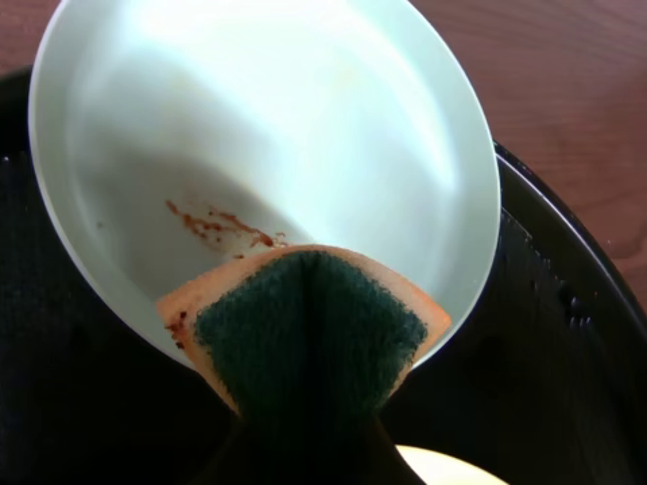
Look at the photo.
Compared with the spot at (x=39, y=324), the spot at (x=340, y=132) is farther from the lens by 7.3 cm.
